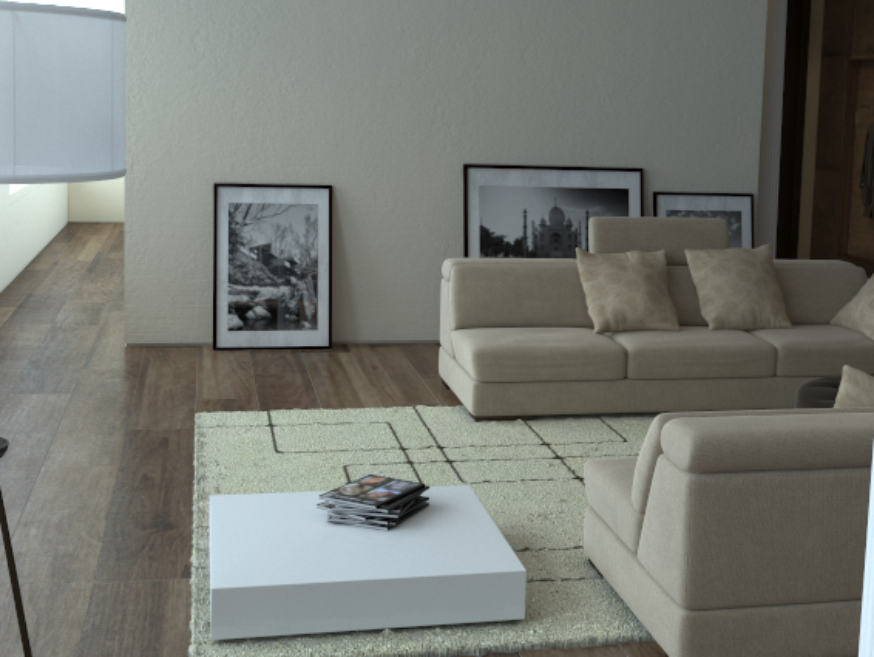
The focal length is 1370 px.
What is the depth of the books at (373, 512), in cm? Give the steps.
Edges: (329, 514), (428, 504)
Real size ≈ 33.0 cm
Size in the image = √((428 - 329)² + (514 - 504)²) = 100 px
Distance from the camera = focal length × real size / size in the image = 1370 × 33.0 / 100 = 452.1 cm
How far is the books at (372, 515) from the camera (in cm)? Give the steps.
Edges: (327, 514), (428, 505)
Real size ≈ 33.7 cm
Size in the image = √((428 - 327)² + (514 - 505)²) = 101 px
Distance from the camera = focal length × real size / size in the image = 1370 × 33.7 / 101 = 457.1 cm
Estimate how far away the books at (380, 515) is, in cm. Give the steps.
Edges: (320, 507), (428, 499)
Real size ≈ 36.1 cm
Size in the image = √((428 - 320)² + (507 - 499)²) = 108 px
Distance from the camera = focal length × real size / size in the image = 1370 × 36.1 / 108 = 457.9 cm
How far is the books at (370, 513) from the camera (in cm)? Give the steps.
Edges: (327, 514), (429, 504)
Real size ≈ 33.9 cm
Size in the image = √((429 - 327)² + (514 - 504)²) = 102 px
Distance from the camera = focal length × real size / size in the image = 1370 × 33.9 / 102 = 455.3 cm
